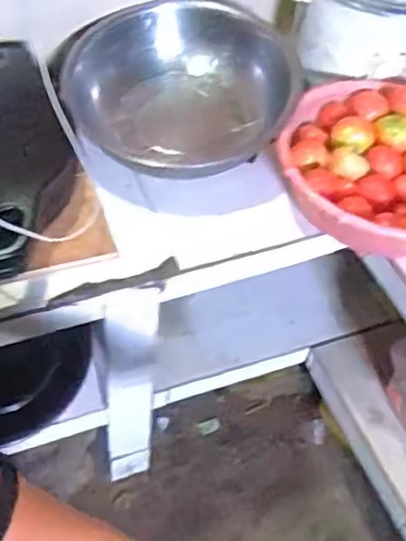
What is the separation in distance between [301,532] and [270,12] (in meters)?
1.064

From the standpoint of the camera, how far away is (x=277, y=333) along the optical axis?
4.269 feet

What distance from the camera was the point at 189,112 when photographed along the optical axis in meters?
1.141

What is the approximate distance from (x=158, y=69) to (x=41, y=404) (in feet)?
2.020

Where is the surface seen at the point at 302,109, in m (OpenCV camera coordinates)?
(0.158, -0.258, 1.022)

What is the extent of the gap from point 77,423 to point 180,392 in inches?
7.76

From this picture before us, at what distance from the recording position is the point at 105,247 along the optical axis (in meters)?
0.938

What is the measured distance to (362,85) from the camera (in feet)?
3.525

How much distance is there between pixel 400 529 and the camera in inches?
50.70

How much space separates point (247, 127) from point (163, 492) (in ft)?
2.745

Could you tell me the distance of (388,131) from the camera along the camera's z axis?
39.69 inches

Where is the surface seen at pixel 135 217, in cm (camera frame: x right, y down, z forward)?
(-10.3, -8.3, 97.8)

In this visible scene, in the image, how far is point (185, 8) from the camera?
3.644 feet

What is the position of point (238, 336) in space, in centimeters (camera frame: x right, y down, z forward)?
(6.5, 12.0, 129.4)

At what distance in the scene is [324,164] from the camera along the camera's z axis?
96.7cm

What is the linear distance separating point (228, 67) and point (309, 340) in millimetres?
554

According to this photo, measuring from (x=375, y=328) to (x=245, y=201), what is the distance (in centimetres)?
41.6

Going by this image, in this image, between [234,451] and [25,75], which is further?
[234,451]

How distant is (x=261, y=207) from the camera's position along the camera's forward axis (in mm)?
1026
